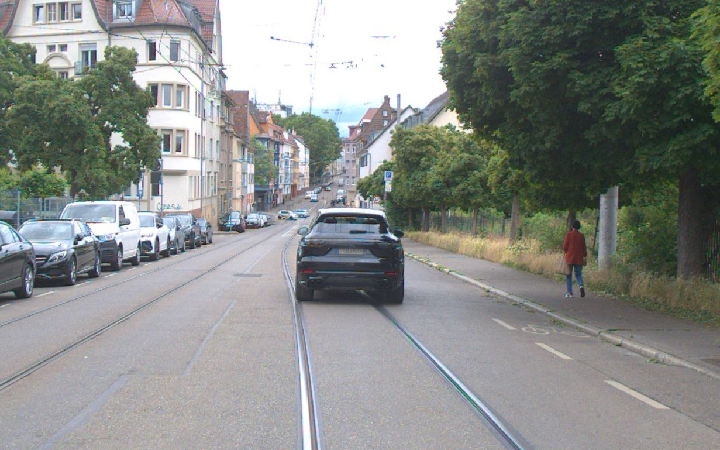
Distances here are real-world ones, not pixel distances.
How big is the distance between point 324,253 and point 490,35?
4.50 meters

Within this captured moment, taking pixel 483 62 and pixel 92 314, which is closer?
pixel 92 314

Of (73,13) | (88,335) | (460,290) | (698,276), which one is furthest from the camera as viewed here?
(73,13)

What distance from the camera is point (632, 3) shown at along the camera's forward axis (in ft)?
45.6

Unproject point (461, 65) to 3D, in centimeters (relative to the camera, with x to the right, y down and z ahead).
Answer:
(190, -285, 1766)

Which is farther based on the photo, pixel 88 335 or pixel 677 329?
pixel 677 329

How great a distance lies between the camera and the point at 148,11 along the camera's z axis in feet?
234

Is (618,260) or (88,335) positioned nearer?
(88,335)

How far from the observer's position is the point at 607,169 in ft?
55.4

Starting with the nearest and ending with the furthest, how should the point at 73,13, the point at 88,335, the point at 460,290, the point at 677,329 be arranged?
the point at 88,335
the point at 677,329
the point at 460,290
the point at 73,13

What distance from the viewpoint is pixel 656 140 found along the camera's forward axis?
53.6 feet

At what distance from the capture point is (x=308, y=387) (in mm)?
8689

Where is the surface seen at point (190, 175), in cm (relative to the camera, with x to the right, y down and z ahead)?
(-1340, -376, 7458)

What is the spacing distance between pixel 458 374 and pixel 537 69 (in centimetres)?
678

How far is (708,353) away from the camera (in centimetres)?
1152

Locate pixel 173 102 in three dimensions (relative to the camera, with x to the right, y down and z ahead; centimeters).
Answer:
(-1407, -880, 7082)

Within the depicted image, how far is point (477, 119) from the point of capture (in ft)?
62.4

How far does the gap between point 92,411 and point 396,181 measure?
5015 cm

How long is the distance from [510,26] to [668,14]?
2963 mm

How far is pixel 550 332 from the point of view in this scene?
14.0 meters

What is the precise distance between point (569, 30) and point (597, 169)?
3.62 meters

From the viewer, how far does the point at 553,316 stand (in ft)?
55.2

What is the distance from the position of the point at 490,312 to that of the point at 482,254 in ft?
63.5
